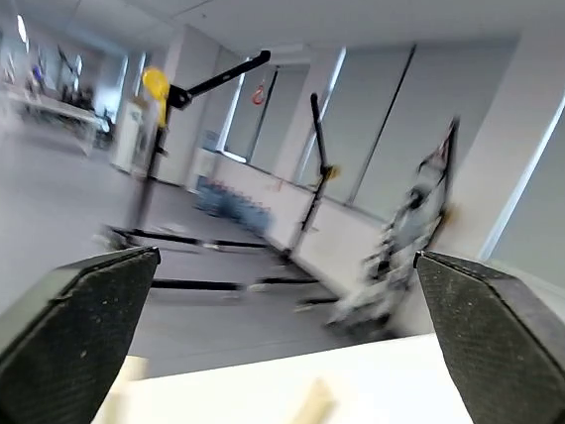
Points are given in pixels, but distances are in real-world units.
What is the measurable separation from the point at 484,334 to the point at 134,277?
90 mm

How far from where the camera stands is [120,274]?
7.8 centimetres

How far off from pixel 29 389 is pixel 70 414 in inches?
0.55

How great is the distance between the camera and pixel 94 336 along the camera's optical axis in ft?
0.233

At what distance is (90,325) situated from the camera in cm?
7.0

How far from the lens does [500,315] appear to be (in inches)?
2.38

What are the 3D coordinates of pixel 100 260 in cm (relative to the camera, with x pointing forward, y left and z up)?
(7.6, 4.5, -1.2)

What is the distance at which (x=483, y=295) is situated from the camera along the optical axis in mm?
65

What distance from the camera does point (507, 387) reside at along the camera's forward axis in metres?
0.057

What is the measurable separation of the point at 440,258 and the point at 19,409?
0.102m

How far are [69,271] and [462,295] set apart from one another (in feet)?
0.304

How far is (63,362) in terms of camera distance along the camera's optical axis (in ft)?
0.206

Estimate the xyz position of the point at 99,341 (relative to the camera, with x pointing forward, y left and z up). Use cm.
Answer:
(7.3, 4.4, -3.1)

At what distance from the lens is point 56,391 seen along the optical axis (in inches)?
2.40

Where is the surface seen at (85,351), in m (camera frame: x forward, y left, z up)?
(0.069, 0.045, -0.032)

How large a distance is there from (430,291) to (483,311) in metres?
0.025

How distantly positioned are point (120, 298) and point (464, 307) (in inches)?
3.44

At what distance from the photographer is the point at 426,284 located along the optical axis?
3.59 inches
